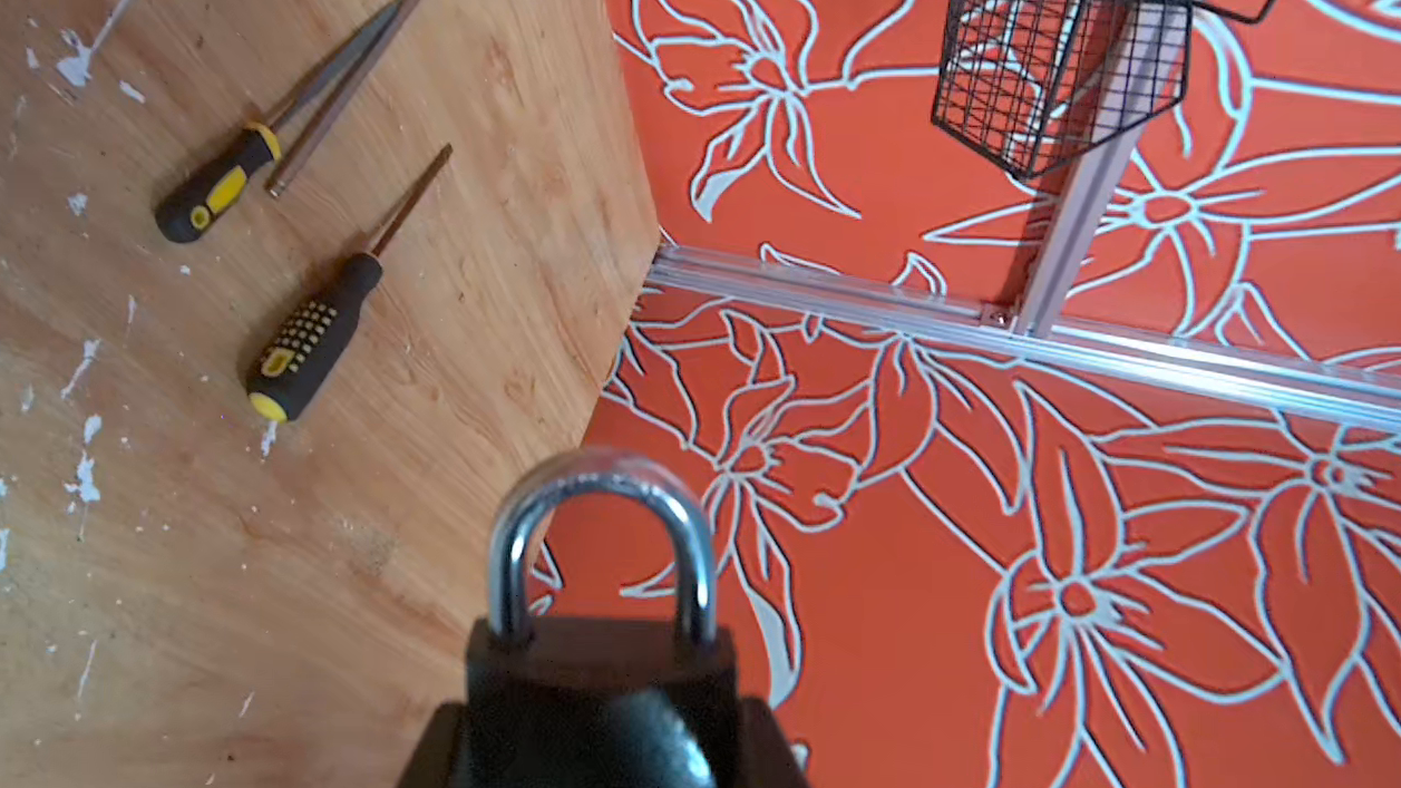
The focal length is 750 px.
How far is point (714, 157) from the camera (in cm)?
76.2
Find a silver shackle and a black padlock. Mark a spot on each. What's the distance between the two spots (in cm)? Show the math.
Silver shackle: at (580, 470), depth ≈ 9.0 cm
Black padlock: at (602, 712), depth ≈ 8.4 cm
Difference in the image plane ≈ 2.4 cm
Depth difference = 9.0 - 8.4 = 0.6 cm
Total distance = √(difference in the image plane² + depth difference²) = √(2.4² + 0.6²) = 2.5 cm
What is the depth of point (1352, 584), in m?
0.606
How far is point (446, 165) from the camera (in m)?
0.465
